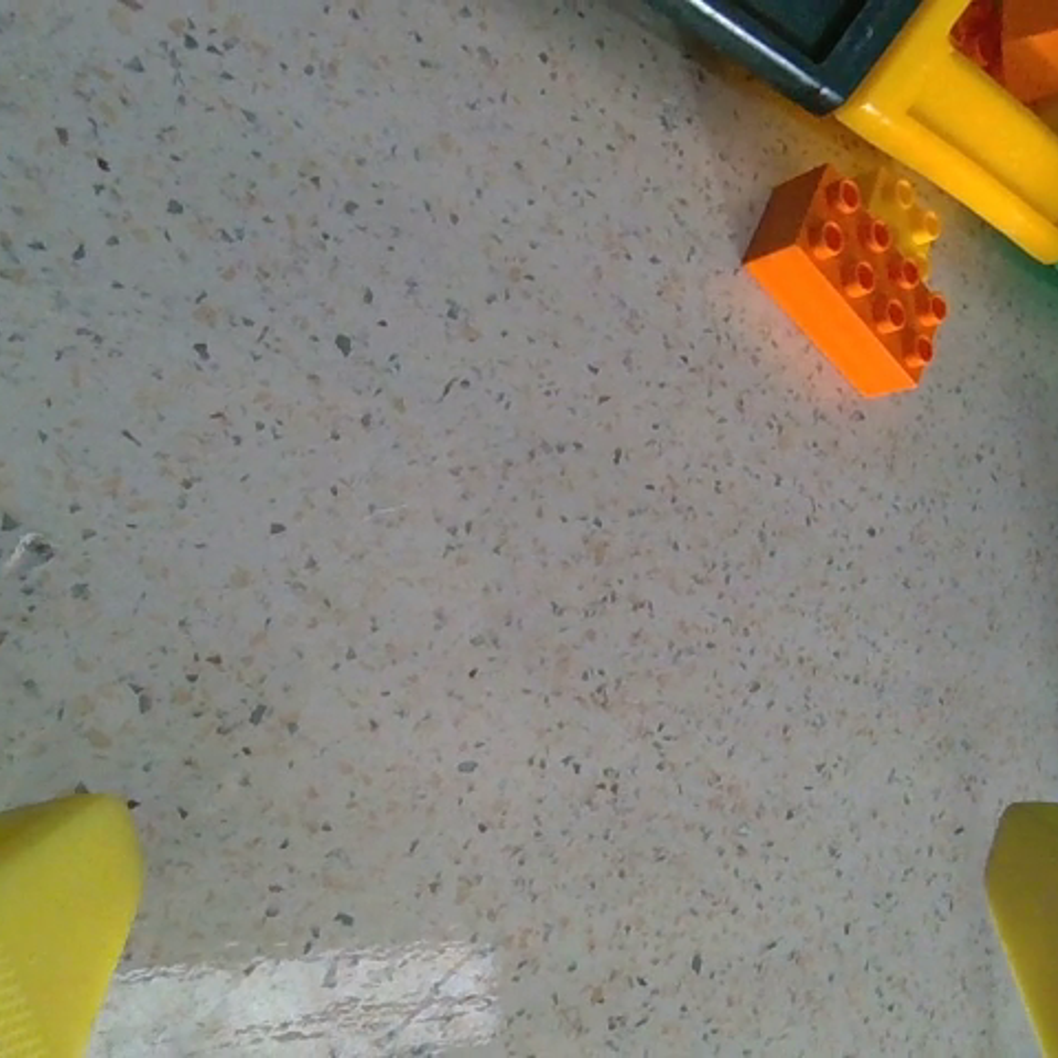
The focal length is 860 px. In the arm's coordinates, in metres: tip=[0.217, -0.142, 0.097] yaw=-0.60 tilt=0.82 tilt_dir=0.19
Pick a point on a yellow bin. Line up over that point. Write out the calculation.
Yellow bin: pixel (1050, 170)
Going straight down, the gripper lands at: (288, 735)
Gap right in the picture ≈ 0.215 m
Gap up in the picture ≈ 0.157 m
Picture right, in the arm's axes = (cos(yaw), sin(yaw)) = (cos(-0.60), sin(-0.60)) = (0.825, -0.565)
Picture up, in the arm's axes = (-sin(yaw), cos(yaw)) = (0.565, 0.825)
Move = gap right × picture right + gap up × picture up = 0.215 × (0.825, -0.565) + 0.157 × (0.565, 0.825) = (0.266, 0.008) m
New position = tip + move = (0.217, -0.142) + (0.266, 0.008) = (0.483, -0.134) m
Length of the move = √(0.266² + 0.008²) = 0.266 m
Lined up to begin with (within 0.02 m)? 0.266 ≥ 0.02, so no
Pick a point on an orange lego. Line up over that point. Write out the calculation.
Orange lego: pixel (825, 254)
Going straight down, the gripper lands at: (288, 735)
Gap right in the picture ≈ 0.134 m
Gap up in the picture ≈ 0.119 m
Picture right, in the arm's axes = (cos(yaw), sin(yaw)) = (cos(-0.60), sin(-0.60)) = (0.825, -0.565)
Picture up, in the arm's axes = (-sin(yaw), cos(yaw)) = (0.565, 0.825)
Move = gap right × picture right + gap up × picture up = 0.134 × (0.825, -0.565) + 0.119 × (0.565, 0.825) = (0.178, 0.022) m
New position = tip + move = (0.217, -0.142) + (0.178, 0.022) = (0.395, -0.120) m
Length of the move = √(0.178² + 0.022²) = 0.179 m
Lined up to begin with (within 0.02 m)? 0.179 ≥ 0.02, so no
